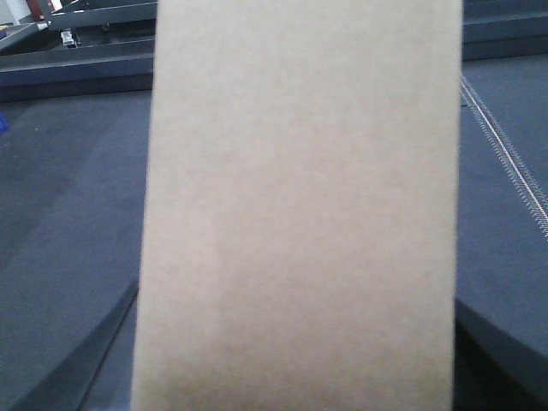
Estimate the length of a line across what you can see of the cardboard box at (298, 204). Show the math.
Real span ≈ 5.7 cm
Endpoints: (146, 201), (455, 209)
Apparent span = √((455 - 146)² + (209 - 201)²) = 309 px
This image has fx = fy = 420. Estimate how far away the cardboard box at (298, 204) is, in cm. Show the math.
Distance = focal length · real span / apparent span = 420 · 5.7 / 309 = 7.7 cm
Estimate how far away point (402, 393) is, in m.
0.074
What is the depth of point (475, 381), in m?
0.081
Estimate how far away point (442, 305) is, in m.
0.076
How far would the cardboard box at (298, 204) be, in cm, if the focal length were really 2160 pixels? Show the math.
Distance = focal length · real span / apparent span = 2160 · 5.7 / 309 = 39.8 cm
